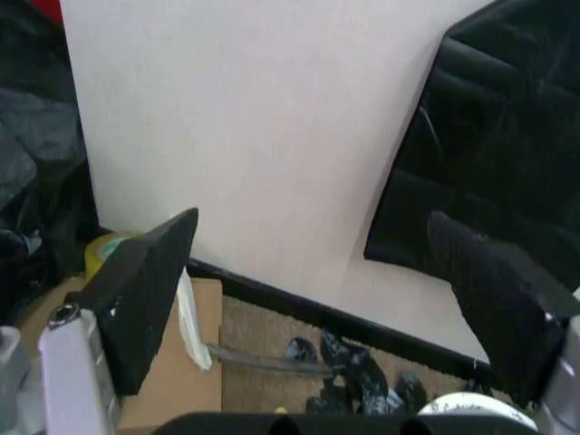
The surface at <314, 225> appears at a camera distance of 18.5 in.
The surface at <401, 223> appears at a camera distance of 16.2 in.
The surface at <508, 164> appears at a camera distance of 14.1 in.
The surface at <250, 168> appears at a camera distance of 17.0 in.
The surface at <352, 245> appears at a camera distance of 19.1 in.
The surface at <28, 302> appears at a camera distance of 15.7 in.
